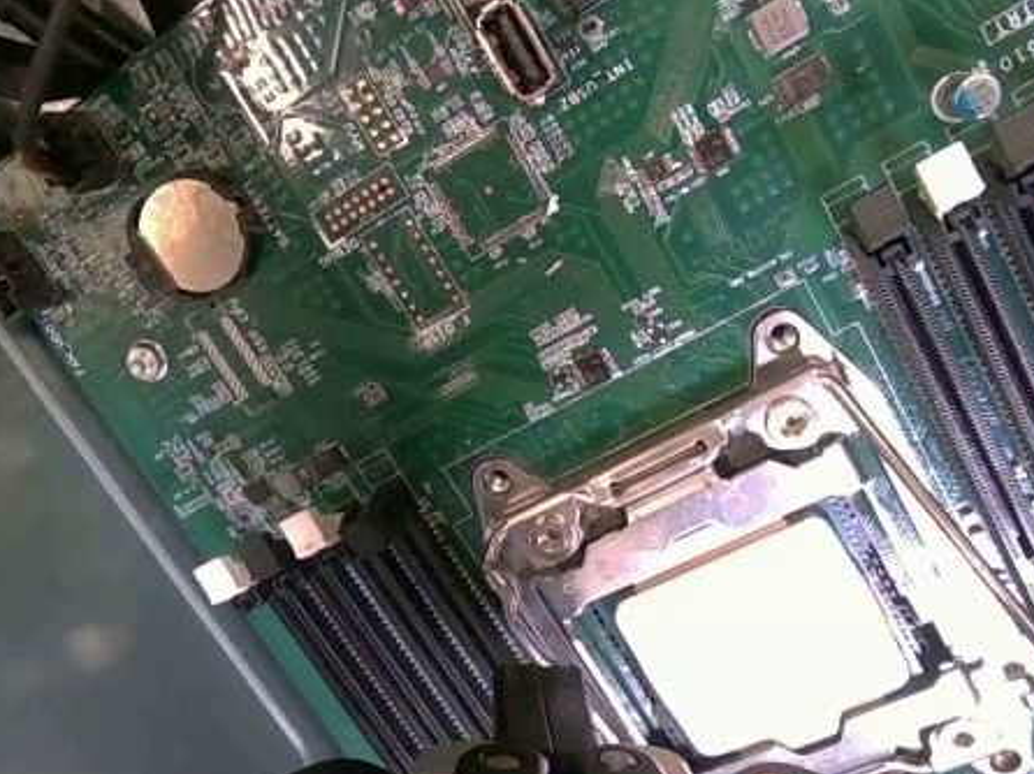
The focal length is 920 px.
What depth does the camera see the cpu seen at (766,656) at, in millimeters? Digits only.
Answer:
164
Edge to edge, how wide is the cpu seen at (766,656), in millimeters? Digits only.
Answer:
42
